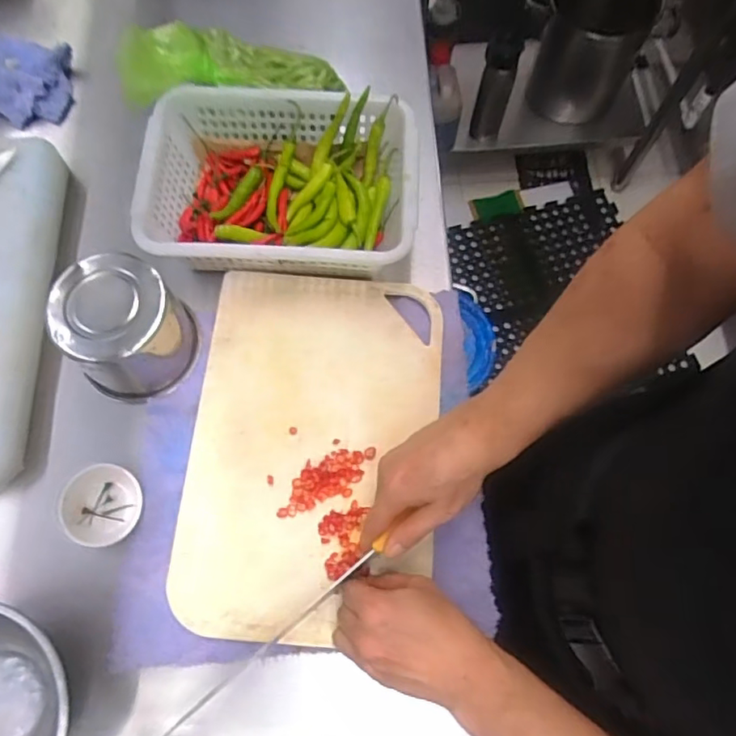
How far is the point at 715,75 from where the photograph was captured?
1.37 meters

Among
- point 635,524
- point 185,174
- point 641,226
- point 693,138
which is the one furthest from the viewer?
point 693,138

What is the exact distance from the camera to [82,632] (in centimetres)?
47.0

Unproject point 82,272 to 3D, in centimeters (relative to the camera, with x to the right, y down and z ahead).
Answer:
(-25.4, -8.4, 49.9)

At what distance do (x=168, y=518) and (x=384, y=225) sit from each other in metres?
0.36

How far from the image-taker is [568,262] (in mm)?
1570

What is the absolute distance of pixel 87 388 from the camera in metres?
0.54

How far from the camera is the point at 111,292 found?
1.604 ft

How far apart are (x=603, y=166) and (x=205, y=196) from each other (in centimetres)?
129.5

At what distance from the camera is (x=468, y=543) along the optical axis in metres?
0.52

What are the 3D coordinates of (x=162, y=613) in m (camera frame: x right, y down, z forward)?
(-0.180, 0.215, 0.475)

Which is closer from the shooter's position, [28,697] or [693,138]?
[28,697]

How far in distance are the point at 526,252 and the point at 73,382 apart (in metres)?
1.32

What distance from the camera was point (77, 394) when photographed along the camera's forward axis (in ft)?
1.75

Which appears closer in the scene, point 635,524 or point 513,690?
point 635,524

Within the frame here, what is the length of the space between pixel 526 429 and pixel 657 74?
6.166 ft

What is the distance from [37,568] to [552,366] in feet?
1.55

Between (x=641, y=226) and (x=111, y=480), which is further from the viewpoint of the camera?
(x=111, y=480)

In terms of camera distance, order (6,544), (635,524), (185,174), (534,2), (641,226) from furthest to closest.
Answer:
1. (534,2)
2. (185,174)
3. (6,544)
4. (641,226)
5. (635,524)

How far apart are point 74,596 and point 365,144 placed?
52.8 centimetres

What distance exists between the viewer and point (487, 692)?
1.195 feet

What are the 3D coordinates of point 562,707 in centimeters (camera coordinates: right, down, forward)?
(12.3, 21.5, 34.9)

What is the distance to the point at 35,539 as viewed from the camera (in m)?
0.50
